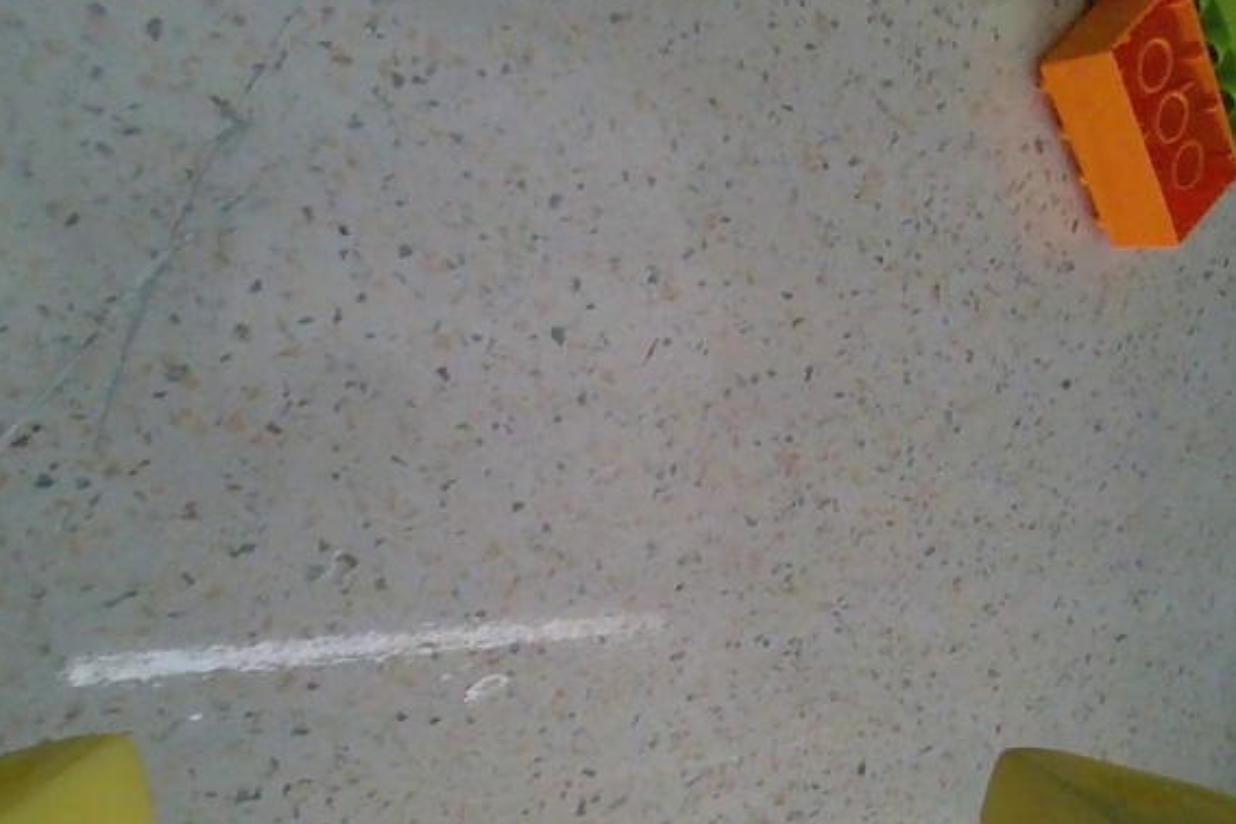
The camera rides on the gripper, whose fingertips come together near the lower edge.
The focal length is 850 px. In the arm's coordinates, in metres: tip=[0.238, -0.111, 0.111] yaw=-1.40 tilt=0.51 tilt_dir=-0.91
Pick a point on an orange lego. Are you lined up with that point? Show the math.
Orange lego: at (1145, 114)
Spot straight below the gripper: (356, 535)
Offset right in the image ≈ 0.208 m
Offset up in the image ≈ 0.095 m
Image right, in the arm's axes = (cos(yaw), sin(yaw)) = (cos(-1.40), sin(-1.40)) = (0.170, -0.985)
Image up, in the arm's axes = (-sin(yaw), cos(yaw)) = (0.985, 0.170)
Move = offset right × image right + offset up × image up = 0.208 × (0.170, -0.985) + 0.095 × (0.985, 0.170) = (0.129, -0.189) m
Target = tip + move = (0.238, -0.111) + (0.129, -0.189) = (0.367, -0.300) m
Length of the move = √(0.129² + (-0.189)²) = 0.229 m
Lined up (within 0.02 m)? 0.229 ≥ 0.02, so no
